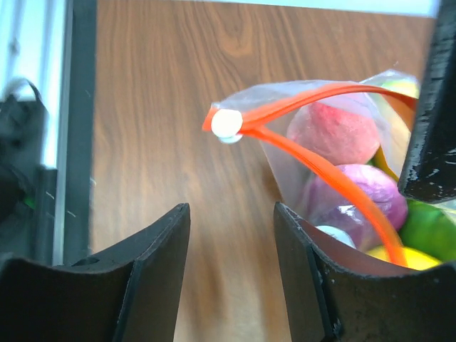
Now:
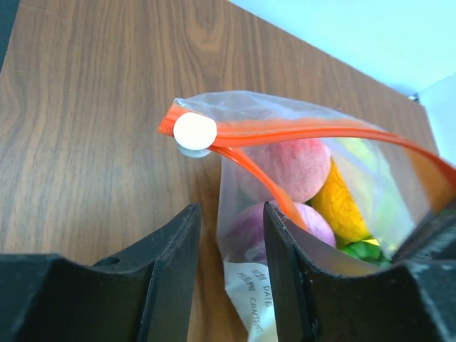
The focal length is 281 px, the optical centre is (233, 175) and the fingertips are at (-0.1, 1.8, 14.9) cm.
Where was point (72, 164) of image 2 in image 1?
[151, 178]
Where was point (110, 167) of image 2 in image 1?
[179, 175]
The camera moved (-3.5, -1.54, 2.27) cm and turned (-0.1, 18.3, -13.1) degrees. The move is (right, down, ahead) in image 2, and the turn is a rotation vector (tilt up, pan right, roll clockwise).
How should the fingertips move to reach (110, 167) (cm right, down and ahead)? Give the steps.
Same point in image 1: (179, 175)
Lens distortion: small
Without the rotation = (179, 175) rotated by (0.1, -18.3, 13.1) degrees = (79, 150)
Shift in x = 79 − 110 = -31 px
Pixels from centre = 79 − 233 = -154 px
Depth = (focal length × move right − pixels from centre × move ahead) / shift = (281 × (-3.5) − (-154) × 2.27) / (-31) = (-983.5 − (-349.58)) / (-31) = -633.92 / (-31) = 20.4 cm
Right of the camera = (x − centre x) × depth / focal length = (110 − 233) × 20.4 / 281 = -8.9 cm
Down from the camera = (y − centre y) × depth / focal length = (167 − 175) × 20.4 / 281 = -0.6 cm
From the fingertips = (right, down, depth) − fingertips = (-8.9, -0.6, 20.4) − (-0.1, 1.8, 14.9) = (-8.8, -2.4, 5.5) cm
If I closed now, would that point be between the fingertips? no
